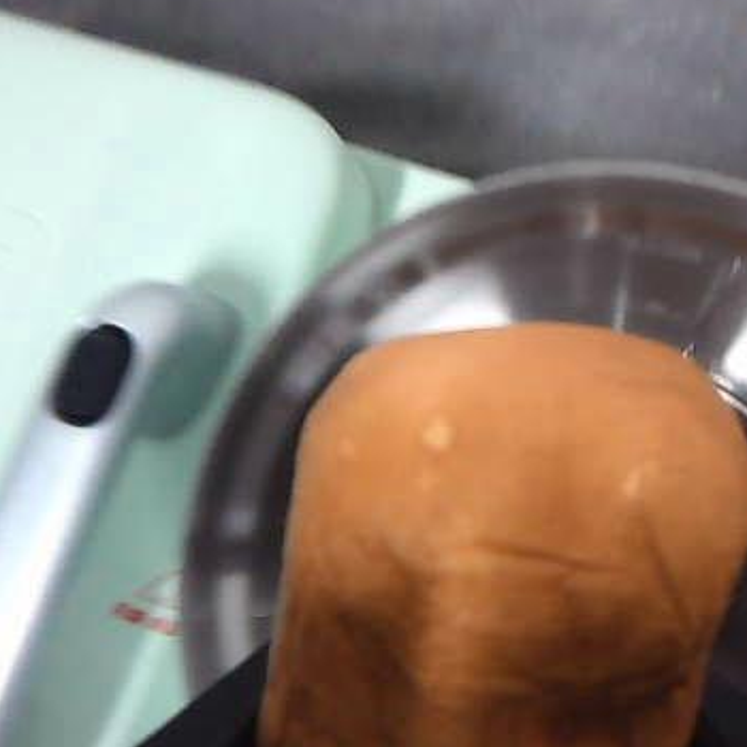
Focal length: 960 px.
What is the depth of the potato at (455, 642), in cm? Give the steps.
Real span: about 4.1 cm
Edges: (275, 617), (702, 678)
Span in the image = sqrt((702 - 275)^2 + (678 - 617)^2) = 431 px
Depth = focal length * real span / span in the image = 960 * 4.1 / 431 = 9.1 cm
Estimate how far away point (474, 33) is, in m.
0.344
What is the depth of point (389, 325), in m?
0.183
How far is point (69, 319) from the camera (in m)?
0.243
